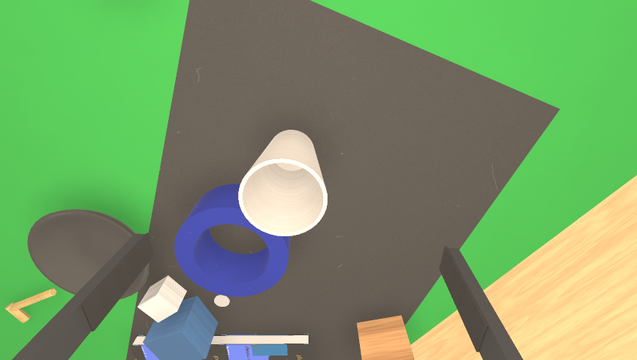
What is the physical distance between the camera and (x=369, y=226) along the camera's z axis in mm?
363

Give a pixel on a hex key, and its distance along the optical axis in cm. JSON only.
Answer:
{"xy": [19, 305], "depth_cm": 40.0}

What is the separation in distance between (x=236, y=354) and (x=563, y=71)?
1.642ft

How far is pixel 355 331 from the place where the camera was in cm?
44.0

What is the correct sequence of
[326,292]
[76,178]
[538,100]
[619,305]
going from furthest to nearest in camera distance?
[619,305] > [326,292] > [76,178] > [538,100]

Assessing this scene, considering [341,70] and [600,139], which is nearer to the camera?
[341,70]

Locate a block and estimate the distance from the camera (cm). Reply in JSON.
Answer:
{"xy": [183, 333], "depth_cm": 36.1}

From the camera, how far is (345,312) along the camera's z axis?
1.389 feet

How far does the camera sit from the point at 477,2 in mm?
265

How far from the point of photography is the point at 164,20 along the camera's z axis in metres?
0.27

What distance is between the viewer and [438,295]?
412mm

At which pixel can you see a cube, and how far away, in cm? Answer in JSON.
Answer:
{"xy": [162, 299], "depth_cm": 36.7}

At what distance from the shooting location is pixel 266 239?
311mm

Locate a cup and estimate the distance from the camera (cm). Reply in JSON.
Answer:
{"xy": [285, 187], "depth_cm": 30.0}

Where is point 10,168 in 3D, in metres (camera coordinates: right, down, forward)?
(-0.319, -0.012, 0.327)

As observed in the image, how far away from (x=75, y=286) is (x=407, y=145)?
0.41 m

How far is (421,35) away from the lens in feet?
0.91

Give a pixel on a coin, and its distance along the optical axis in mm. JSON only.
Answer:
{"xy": [221, 301], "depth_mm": 409}

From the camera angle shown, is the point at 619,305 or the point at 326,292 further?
the point at 619,305

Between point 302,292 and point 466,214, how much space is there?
0.22 metres

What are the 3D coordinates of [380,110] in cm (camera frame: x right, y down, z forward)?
(6.0, -6.7, 30.4)

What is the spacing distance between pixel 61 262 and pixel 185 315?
0.15 metres

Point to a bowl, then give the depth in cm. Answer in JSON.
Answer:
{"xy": [78, 247], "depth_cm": 36.7}
